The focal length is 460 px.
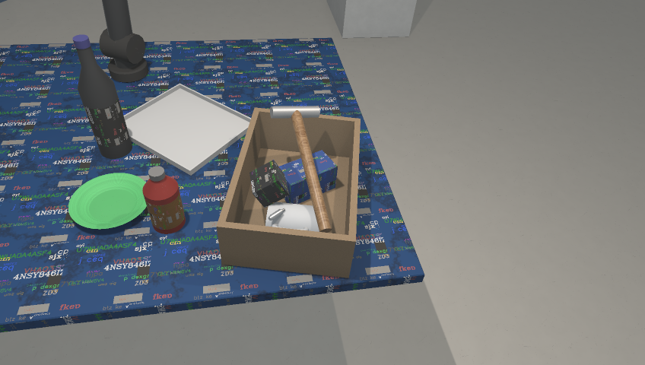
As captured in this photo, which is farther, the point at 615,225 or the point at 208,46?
the point at 615,225

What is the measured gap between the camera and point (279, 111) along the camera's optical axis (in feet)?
3.317

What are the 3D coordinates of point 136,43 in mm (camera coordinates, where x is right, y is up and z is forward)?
(-536, 400, 1323)

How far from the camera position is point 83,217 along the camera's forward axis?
97.9 cm

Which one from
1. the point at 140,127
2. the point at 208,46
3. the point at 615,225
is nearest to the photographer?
the point at 140,127

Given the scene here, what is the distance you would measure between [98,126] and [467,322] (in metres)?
1.383

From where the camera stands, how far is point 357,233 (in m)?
1.016

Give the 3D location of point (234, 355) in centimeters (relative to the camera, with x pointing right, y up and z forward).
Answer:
(-29.5, -58.1, 154.1)

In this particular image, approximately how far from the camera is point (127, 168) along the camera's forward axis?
1.111 metres

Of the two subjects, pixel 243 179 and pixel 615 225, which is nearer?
pixel 243 179

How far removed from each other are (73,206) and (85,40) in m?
0.351

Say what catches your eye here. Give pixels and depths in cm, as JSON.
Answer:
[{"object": "tray", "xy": [185, 128], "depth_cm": 123.0}, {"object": "hammer", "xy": [306, 157], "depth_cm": 96.9}, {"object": "bottle", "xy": [101, 103], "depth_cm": 102.1}, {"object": "box", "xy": [268, 184], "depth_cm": 91.0}]

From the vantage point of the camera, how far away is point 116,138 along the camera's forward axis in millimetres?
1097

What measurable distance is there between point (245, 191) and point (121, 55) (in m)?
0.613

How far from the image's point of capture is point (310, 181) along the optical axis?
0.944 meters

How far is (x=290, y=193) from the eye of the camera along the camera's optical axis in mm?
1022

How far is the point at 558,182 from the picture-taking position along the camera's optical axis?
227.2 centimetres

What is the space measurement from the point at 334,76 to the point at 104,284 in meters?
0.916
